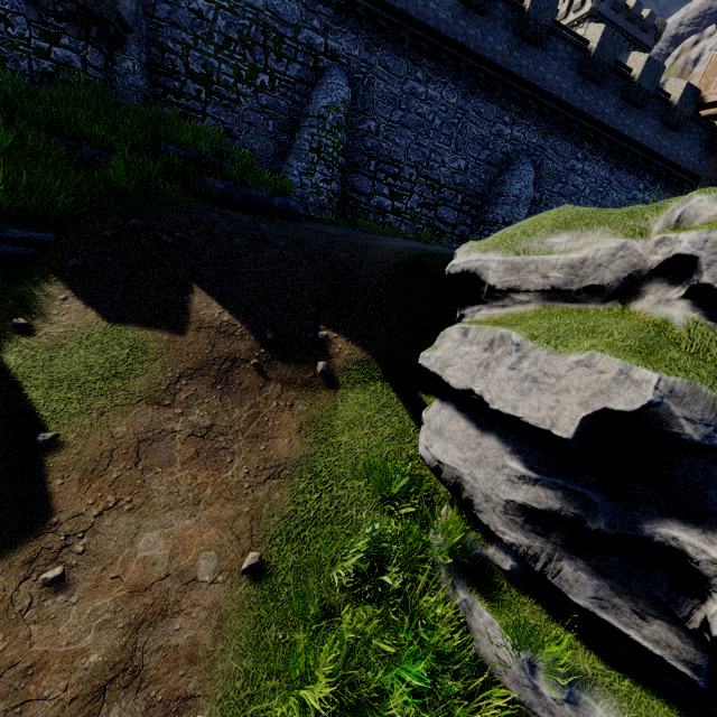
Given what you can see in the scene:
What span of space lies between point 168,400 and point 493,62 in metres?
19.9

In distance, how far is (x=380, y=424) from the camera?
23.1 ft

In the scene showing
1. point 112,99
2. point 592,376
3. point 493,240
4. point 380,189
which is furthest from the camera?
point 380,189

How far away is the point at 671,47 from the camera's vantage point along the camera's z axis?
78.7 meters

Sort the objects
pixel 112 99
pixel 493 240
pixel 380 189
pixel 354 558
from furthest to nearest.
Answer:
pixel 380 189
pixel 112 99
pixel 493 240
pixel 354 558

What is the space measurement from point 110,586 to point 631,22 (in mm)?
69837

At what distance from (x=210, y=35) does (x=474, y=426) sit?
18.1 meters

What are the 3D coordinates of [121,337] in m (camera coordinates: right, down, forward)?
(-4.23, -0.37, 6.40)

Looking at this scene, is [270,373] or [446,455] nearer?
[446,455]

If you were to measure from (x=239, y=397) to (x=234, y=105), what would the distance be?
14595mm

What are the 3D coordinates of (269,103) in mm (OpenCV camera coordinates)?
(-3827, -10953, 15406)

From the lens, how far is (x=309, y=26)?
1473 cm

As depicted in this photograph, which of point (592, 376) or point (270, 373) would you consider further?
point (270, 373)

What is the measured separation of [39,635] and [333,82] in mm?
18401

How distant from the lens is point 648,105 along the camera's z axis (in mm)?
18922

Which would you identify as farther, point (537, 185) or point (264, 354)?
point (537, 185)

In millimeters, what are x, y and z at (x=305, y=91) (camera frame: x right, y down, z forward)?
(-2307, -11581, 15539)

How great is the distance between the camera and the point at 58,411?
5.10 meters

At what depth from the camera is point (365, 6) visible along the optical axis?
14.6m

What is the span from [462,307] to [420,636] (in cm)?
457

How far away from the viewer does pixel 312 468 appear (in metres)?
6.06

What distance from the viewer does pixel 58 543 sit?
3979mm

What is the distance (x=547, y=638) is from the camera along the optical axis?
4.03 metres
